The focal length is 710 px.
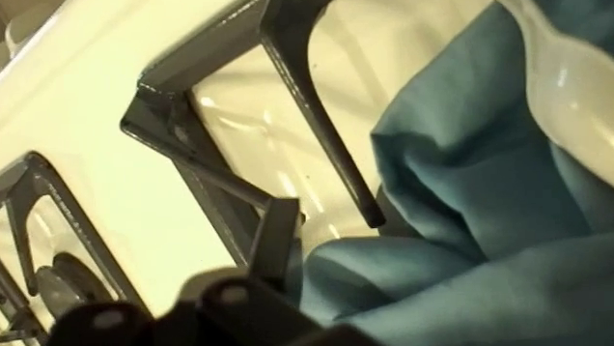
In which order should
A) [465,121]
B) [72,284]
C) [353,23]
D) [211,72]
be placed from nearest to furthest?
[465,121], [353,23], [211,72], [72,284]

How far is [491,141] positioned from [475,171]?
12mm

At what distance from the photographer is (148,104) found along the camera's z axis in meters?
0.340

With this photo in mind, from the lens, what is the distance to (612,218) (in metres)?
0.159

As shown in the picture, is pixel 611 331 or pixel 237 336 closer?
pixel 237 336

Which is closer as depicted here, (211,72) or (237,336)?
(237,336)

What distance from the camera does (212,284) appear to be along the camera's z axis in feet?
0.388

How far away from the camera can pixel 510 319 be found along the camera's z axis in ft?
0.540

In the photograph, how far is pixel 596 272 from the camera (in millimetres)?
156

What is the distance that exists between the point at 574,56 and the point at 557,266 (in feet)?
0.161

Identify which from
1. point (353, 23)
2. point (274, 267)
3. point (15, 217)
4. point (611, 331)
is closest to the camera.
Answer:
point (274, 267)

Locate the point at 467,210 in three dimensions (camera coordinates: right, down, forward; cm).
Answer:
(4.3, 1.0, 18.8)

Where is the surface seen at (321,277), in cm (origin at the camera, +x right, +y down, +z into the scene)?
(0.5, 3.4, 23.1)

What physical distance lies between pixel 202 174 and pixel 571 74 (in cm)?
19.3

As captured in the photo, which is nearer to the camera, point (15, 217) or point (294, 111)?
point (294, 111)

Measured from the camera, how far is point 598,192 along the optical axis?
157 mm

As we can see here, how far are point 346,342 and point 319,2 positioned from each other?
0.571 ft

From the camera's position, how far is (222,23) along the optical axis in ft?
0.948

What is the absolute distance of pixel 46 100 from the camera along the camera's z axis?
43.1 centimetres

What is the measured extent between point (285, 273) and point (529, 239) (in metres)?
0.078

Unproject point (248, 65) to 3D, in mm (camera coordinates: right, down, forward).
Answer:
(-26, -49, 323)

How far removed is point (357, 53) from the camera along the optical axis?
291 mm

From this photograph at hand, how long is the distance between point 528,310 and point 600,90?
0.054 m
